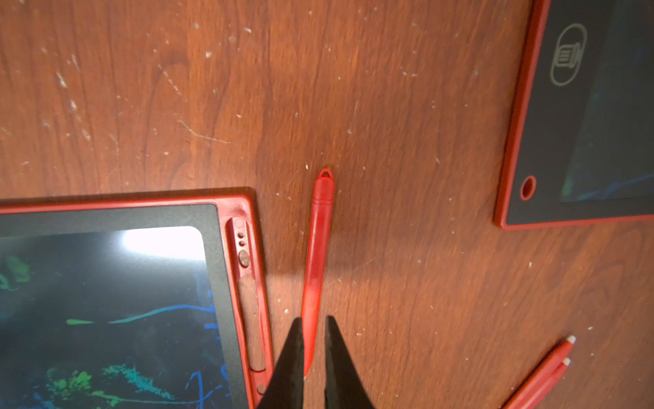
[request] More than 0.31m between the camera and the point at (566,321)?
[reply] no
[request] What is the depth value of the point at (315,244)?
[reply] 0.11m
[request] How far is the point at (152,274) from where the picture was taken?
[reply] 0.11m
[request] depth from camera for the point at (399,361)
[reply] 0.14m
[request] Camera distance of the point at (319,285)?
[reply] 0.12m
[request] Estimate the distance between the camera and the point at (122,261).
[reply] 0.10m
